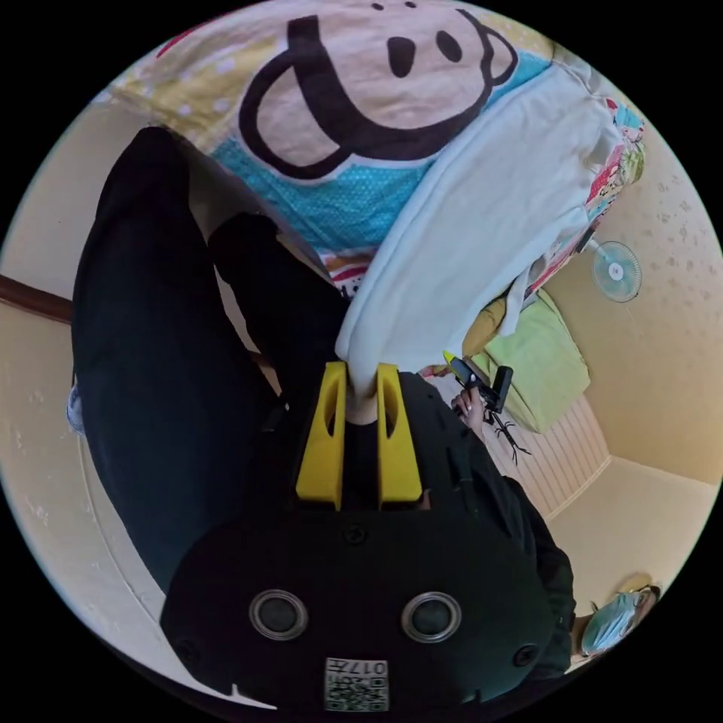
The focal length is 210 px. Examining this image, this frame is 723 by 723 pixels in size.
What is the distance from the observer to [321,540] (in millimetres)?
44

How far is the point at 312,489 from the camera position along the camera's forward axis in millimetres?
61

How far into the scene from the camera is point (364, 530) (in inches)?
1.85

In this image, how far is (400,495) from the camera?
61mm

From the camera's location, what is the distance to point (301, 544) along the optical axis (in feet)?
0.140

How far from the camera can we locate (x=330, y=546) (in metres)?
0.043

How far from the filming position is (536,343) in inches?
61.22

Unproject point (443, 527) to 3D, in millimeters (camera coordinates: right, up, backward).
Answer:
(21, -43, -47)

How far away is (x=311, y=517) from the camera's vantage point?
49 mm

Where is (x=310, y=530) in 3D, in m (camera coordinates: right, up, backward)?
(-0.015, -0.043, -0.046)

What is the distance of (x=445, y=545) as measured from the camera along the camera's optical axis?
0.042m

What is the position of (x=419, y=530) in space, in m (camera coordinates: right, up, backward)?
(0.014, -0.043, -0.046)
